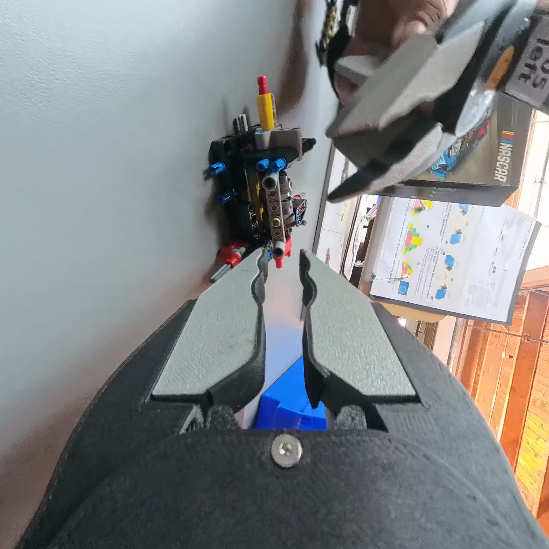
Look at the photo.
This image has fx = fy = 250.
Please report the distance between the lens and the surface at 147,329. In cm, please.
12.4 cm

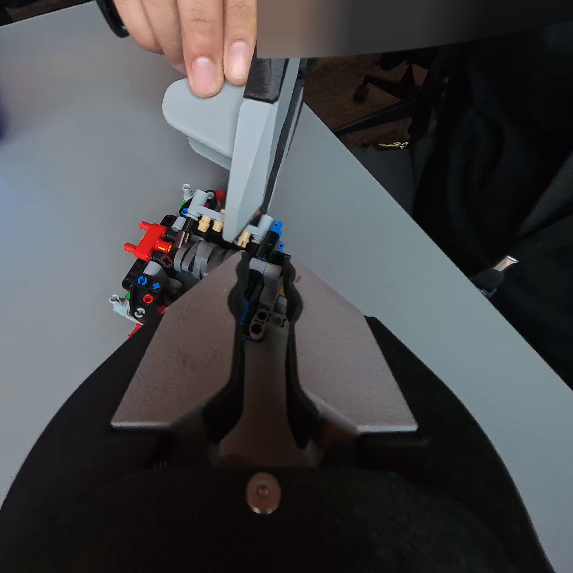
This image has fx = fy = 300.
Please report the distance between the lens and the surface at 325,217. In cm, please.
20.3 cm

